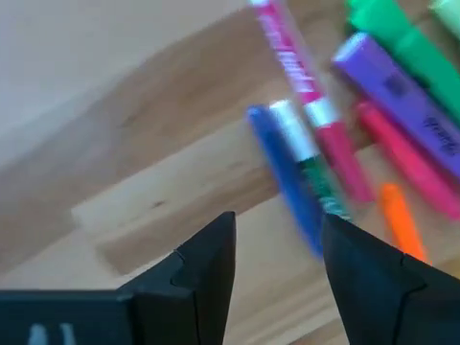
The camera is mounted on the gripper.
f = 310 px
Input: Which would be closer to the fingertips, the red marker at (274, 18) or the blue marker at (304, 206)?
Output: blue marker
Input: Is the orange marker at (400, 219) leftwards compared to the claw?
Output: No
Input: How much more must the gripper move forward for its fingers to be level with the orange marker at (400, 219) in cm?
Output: 5.3
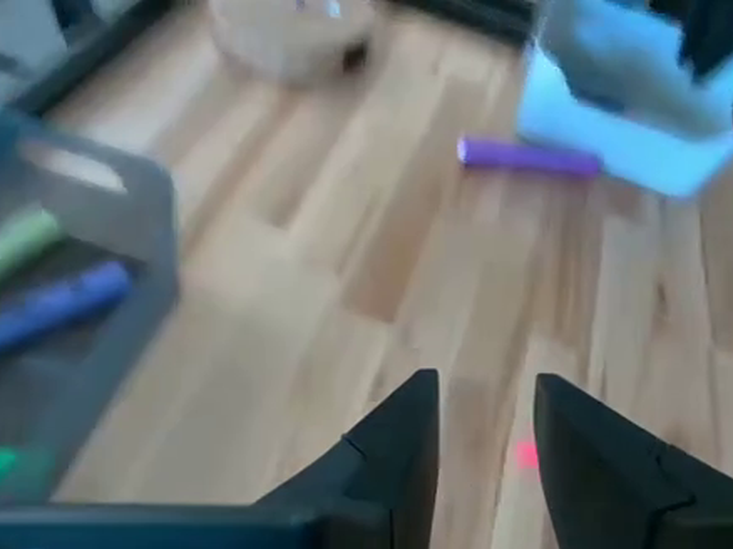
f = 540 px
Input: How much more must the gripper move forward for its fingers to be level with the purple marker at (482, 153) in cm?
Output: 35.8
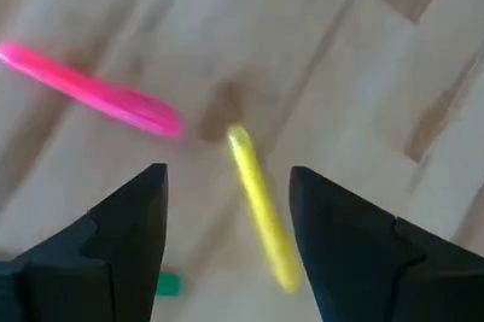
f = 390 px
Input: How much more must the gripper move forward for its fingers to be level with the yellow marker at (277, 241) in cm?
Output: 6.6
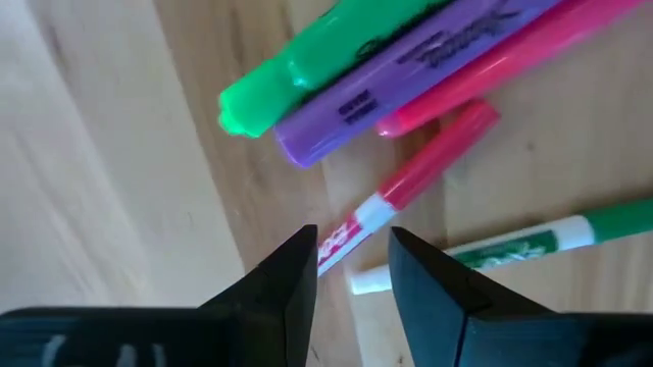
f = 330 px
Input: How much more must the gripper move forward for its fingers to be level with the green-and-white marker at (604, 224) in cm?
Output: 0.8
